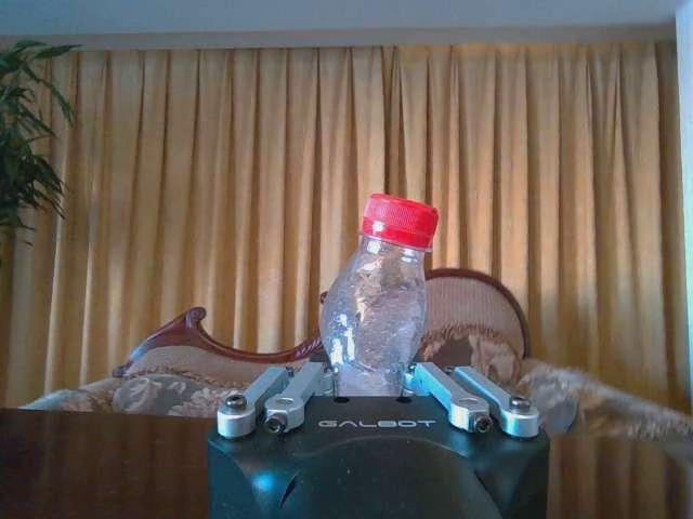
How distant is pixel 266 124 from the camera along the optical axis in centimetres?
237.9

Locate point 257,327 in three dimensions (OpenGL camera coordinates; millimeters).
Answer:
(-461, -355, -2316)

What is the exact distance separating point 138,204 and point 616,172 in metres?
2.649

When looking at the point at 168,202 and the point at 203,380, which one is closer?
the point at 203,380

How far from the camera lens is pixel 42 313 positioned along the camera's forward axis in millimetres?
2372

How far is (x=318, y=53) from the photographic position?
2.390 m

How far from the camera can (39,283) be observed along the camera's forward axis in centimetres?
239.0

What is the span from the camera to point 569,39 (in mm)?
2255

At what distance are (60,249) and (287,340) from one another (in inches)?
55.37

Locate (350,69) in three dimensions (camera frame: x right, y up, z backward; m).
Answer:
(0.049, 1.086, -2.375)

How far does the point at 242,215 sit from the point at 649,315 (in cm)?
222.1

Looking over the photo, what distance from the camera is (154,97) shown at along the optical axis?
2.429 metres

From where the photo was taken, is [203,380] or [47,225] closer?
[203,380]

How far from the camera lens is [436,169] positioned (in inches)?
92.05

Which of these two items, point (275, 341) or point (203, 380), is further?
point (275, 341)

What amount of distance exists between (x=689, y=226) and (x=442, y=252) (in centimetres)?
107.3

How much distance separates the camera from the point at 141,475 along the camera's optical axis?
40.7cm

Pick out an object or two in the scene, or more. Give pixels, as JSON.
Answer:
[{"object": "bottle", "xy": [376, 297]}]
